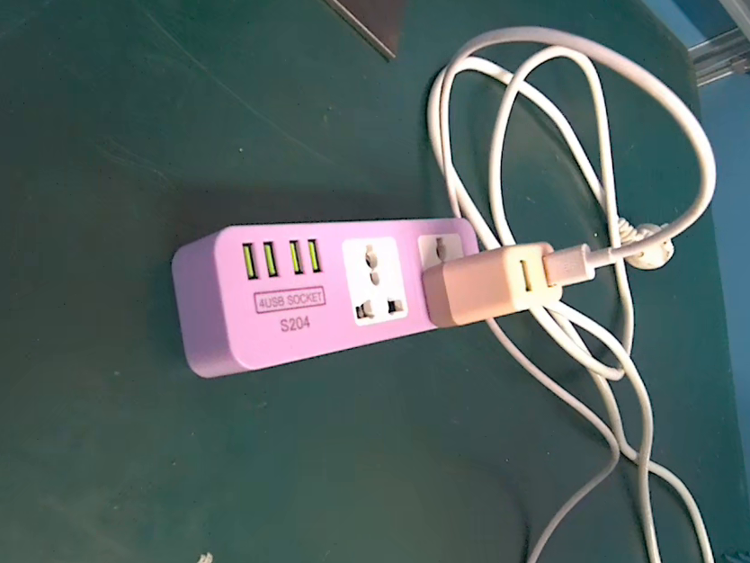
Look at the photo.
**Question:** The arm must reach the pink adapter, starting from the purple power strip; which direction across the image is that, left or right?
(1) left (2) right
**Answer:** (2)

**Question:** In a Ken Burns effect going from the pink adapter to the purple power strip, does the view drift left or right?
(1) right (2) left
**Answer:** (2)

